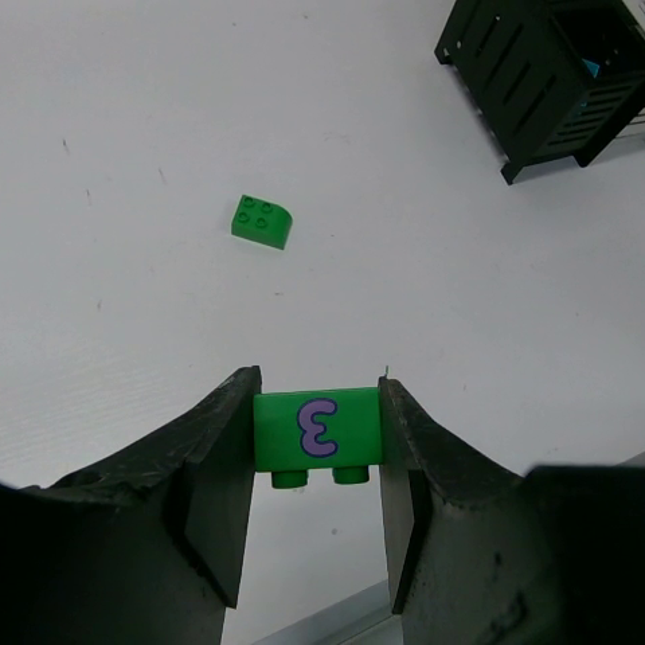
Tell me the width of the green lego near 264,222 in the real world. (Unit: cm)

5 centimetres

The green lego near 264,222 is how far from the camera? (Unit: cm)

45 centimetres

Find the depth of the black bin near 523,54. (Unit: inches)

19 inches

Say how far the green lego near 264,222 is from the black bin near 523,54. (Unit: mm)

281 millimetres

